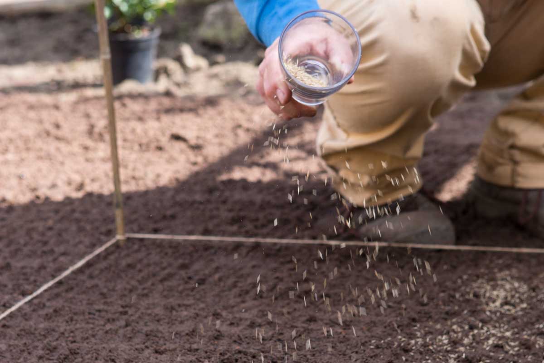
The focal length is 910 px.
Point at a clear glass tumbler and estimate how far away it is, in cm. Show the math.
Location: (318, 54)
Opposite edges: (307, 104), (329, 11)
Size in pixels = √((329 - 307)² + (104 - 11)²) = 96 px
Actual size ≈ 9.0 cm
Depth = focal length × actual size / size in pixels = 910 × 9.0 / 96 = 85.3 cm
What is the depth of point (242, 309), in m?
0.986
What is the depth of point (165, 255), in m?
1.101
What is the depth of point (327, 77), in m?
0.868
